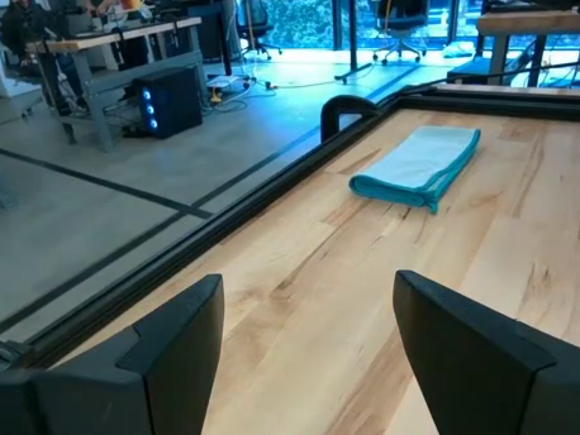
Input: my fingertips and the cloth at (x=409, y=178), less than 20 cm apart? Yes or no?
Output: No
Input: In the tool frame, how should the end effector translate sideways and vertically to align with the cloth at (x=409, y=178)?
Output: 15.0 cm to the right / 6.1 cm down
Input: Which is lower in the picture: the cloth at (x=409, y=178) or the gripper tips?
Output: The gripper tips
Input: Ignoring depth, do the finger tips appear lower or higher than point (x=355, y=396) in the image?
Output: Higher
